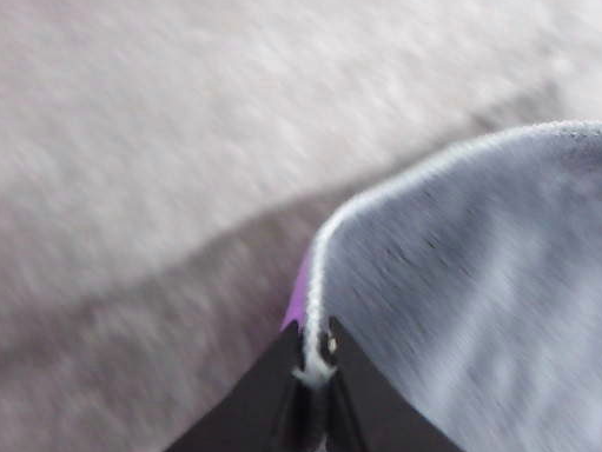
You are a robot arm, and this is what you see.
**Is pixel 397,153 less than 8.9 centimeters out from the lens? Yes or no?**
No

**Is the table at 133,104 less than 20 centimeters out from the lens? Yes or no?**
Yes

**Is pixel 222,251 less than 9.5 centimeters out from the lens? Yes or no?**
No

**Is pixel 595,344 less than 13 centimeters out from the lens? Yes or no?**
No

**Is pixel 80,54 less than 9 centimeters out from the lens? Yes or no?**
No

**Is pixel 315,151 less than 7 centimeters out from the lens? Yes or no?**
No

